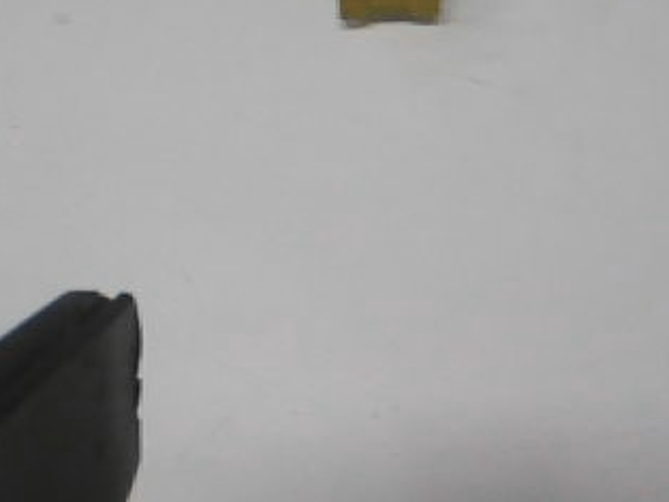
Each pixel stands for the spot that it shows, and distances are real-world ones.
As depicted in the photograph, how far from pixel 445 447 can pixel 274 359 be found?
57 mm

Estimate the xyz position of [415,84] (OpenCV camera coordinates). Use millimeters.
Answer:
(27, -55, 343)

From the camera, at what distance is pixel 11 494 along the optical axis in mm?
91

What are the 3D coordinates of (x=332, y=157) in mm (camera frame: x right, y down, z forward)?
(-1, -30, 338)

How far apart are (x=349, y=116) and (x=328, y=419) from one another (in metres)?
0.096

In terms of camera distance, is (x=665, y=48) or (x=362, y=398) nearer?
(x=362, y=398)

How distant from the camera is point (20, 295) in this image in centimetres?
33.1

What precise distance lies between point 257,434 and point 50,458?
224 mm

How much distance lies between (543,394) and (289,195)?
0.326 ft

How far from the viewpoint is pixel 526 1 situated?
34.9 centimetres

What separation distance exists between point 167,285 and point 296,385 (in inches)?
1.96

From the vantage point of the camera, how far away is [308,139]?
13.37 inches

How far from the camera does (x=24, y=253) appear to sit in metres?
0.334

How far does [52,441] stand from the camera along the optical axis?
0.098m

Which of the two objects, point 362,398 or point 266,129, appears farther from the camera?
point 266,129

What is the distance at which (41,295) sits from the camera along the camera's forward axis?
331mm

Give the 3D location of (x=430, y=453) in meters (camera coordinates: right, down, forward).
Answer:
(0.028, 0.059, 0.315)

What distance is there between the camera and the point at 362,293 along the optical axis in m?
0.327

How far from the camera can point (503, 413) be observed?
0.317m

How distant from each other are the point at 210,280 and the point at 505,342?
0.302 feet
